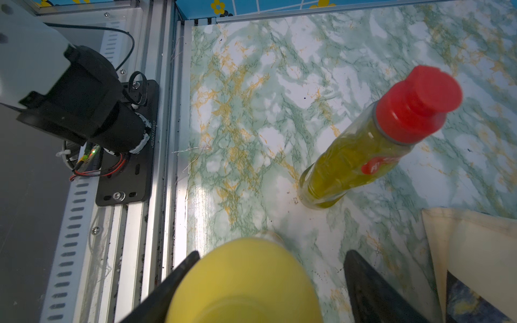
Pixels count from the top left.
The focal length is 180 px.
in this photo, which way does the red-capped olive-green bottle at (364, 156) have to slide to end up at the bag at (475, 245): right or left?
Right.

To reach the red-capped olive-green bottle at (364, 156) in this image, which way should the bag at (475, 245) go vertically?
Up.

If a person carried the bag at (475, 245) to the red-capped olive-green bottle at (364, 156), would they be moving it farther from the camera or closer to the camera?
Closer.

